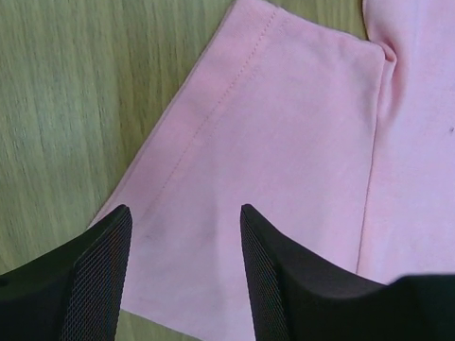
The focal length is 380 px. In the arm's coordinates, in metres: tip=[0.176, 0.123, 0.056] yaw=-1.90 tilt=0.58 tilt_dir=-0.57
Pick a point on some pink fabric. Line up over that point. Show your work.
Pink fabric: at (360, 143)
Going straight down, the gripper lands at: (175, 179)
Error right in the picture ≈ 0.097 m
Error up in the picture ≈ 0.014 m
Picture right, in the arm's axes = (cos(yaw), sin(yaw)) = (cos(-1.90), sin(-1.90)) = (-0.323, -0.946)
Picture up, in the arm's axes = (-sin(yaw), cos(yaw)) = (0.946, -0.323)
Move = error right × picture right + error up × picture up = 0.097 × (-0.323, -0.946) + 0.014 × (0.946, -0.323) = (-0.018, -0.096) m
Goal = tip + move = (0.176, 0.123) + (-0.018, -0.096) = (0.158, 0.027) m
Distance to move = √((-0.018)² + (-0.096)²) = 0.098 m
Lined up before the move (within 0.02 m)? 0.098 ≥ 0.02, so no
